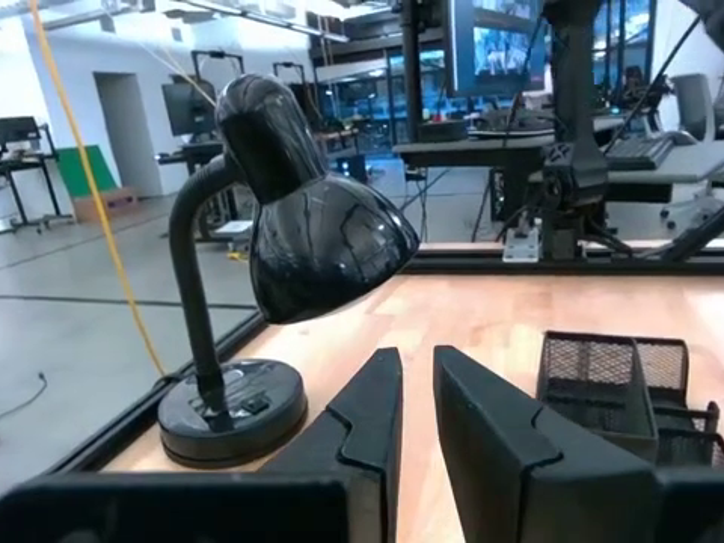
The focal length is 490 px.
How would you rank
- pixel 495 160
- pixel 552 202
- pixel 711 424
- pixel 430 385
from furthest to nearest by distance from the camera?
pixel 495 160 > pixel 552 202 > pixel 430 385 > pixel 711 424

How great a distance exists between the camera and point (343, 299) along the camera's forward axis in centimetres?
32.1

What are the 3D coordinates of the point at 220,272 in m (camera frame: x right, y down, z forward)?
(-1.087, 0.007, 3.772)

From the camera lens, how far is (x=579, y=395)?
1.113ft

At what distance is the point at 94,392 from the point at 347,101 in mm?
3821

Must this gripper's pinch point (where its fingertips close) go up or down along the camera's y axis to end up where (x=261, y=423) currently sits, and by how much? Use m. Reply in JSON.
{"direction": "down", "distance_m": 0.099}

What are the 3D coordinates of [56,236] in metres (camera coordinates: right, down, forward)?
(-3.347, -0.387, 5.339)

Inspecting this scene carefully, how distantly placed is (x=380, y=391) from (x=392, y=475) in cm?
1.3

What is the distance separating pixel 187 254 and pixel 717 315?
548 millimetres

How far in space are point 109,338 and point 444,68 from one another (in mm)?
2396

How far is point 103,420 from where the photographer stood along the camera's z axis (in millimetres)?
1964

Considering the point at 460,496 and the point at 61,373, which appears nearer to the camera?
the point at 460,496

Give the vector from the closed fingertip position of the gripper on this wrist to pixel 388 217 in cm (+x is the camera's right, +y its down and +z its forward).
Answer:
(0.7, -5.8, 23.4)

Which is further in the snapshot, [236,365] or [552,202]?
[552,202]

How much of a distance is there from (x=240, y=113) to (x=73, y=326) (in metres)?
3.21

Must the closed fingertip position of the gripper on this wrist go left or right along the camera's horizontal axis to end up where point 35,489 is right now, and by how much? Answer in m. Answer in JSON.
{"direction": "left", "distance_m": 0.035}

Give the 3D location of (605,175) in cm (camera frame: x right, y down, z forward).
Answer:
(32.8, -12.9, 65.2)

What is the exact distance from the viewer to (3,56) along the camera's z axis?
5143 millimetres

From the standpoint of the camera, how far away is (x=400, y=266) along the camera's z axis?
33.9 cm

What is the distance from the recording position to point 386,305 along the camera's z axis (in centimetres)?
65.4

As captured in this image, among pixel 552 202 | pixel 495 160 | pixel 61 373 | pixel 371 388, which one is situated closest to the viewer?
pixel 371 388

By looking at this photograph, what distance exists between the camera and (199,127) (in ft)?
12.12

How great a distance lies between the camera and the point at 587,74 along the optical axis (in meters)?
0.62

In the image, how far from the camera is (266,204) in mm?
332

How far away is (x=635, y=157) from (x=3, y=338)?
3.39m

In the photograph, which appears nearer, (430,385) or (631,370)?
(631,370)

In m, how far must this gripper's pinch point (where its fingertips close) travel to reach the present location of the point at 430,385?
0.36
